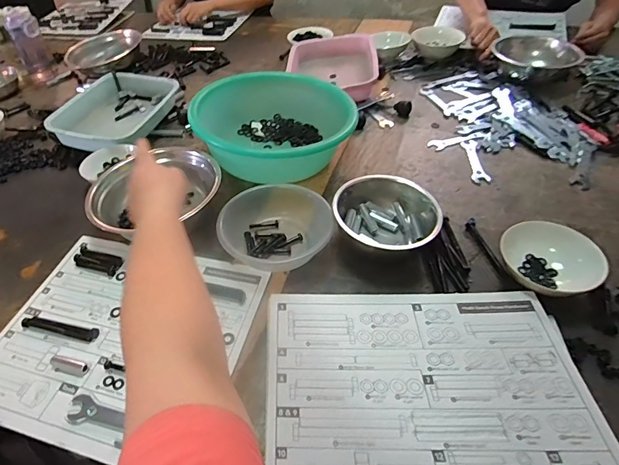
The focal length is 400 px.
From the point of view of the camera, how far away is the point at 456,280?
674 millimetres

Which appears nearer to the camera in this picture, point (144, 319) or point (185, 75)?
point (144, 319)

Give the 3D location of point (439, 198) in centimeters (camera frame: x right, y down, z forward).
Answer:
(25.1, -6.7, 83.2)

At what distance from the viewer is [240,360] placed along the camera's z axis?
0.561 meters

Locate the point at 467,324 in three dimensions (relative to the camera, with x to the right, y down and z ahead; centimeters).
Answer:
(21.6, 12.9, 59.1)

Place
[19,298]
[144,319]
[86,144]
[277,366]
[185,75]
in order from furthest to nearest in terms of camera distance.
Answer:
[185,75] > [86,144] > [19,298] > [277,366] > [144,319]

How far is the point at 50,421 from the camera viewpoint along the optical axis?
493 millimetres

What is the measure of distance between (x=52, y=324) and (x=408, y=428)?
535mm

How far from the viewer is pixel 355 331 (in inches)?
22.58

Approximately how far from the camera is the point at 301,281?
2.154 feet

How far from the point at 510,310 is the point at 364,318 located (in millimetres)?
207

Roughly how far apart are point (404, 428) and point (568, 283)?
348mm

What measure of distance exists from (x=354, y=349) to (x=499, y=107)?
801 millimetres

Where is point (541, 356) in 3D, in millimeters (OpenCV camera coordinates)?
(296, 161, 560)

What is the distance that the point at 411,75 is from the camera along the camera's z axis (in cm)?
121.9

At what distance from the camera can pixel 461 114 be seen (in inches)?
42.05

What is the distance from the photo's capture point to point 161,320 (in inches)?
10.79

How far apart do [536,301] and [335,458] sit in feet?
1.208

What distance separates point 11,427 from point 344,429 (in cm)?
43.0

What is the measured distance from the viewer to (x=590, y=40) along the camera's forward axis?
4.299 ft

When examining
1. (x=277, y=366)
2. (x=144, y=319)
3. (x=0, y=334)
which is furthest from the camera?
(x=0, y=334)

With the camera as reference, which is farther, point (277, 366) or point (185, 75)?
point (185, 75)

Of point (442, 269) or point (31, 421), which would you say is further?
point (442, 269)
